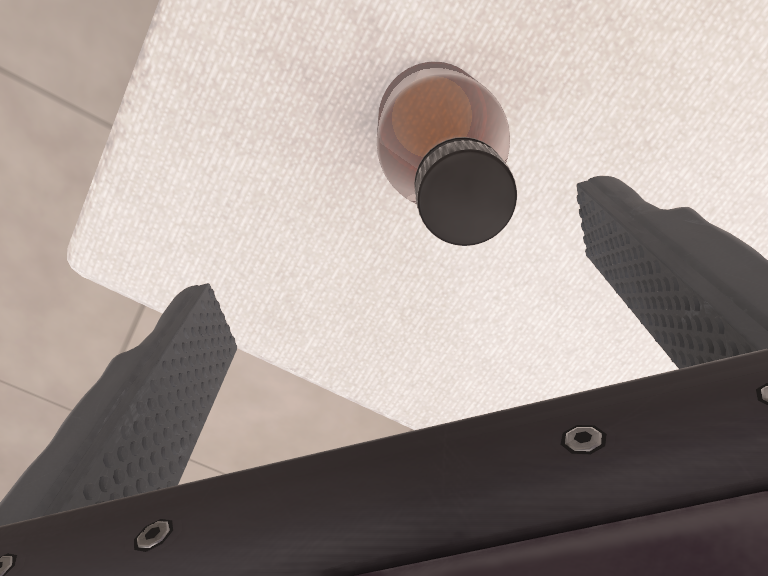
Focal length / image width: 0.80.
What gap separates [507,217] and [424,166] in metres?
0.03

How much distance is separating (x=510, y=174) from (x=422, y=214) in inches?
1.11

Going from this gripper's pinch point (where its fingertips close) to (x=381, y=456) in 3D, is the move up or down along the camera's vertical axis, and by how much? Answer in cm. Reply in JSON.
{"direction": "down", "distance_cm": 2.5}

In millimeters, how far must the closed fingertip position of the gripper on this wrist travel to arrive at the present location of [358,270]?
172

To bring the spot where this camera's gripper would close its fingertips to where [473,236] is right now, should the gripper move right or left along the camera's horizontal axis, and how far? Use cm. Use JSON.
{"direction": "right", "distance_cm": 2.3}

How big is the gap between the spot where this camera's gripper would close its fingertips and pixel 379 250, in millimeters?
167

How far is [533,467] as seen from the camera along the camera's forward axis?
65 millimetres

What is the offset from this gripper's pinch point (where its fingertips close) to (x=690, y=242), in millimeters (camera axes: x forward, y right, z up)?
(-64, 56, 4)

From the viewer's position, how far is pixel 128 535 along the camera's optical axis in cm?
7.3

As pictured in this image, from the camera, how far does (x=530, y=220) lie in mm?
344

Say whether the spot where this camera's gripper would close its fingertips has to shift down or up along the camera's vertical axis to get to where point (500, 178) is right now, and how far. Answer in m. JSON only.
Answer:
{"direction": "up", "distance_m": 0.027}

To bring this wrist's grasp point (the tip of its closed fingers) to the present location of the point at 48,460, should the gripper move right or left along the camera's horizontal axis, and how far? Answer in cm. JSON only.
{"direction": "left", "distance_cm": 6.7}

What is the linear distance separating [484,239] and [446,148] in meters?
0.03

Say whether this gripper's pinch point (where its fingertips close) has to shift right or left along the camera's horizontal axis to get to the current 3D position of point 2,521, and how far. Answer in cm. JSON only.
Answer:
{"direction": "left", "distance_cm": 6.7}

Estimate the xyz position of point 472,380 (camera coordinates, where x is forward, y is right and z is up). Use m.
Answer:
(0.387, 0.056, -0.058)

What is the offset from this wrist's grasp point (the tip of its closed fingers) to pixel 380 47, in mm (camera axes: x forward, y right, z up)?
(122, -6, 114)

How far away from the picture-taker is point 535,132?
1.064ft

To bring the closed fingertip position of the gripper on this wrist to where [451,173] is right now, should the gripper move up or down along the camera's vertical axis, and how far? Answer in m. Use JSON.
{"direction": "up", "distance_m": 0.028}

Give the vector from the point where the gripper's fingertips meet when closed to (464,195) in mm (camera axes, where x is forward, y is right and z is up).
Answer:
(-3, 20, 22)

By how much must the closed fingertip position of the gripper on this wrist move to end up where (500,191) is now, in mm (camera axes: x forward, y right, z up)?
(-4, 31, 23)
